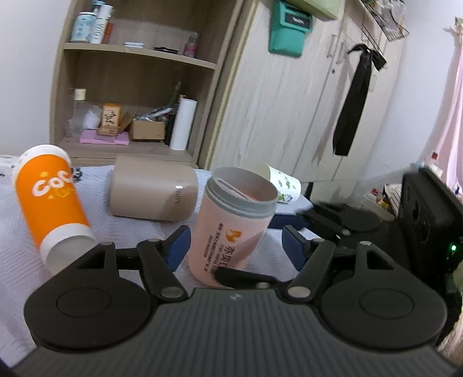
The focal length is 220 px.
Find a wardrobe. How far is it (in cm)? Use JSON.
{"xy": [275, 111], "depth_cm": 67.9}
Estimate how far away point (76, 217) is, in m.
0.148
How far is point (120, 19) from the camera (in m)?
0.550
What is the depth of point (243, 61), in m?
0.544
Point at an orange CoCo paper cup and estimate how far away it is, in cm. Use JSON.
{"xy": [60, 230], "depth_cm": 12.6}
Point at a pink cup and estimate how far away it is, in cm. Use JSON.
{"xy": [238, 206], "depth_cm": 15.2}
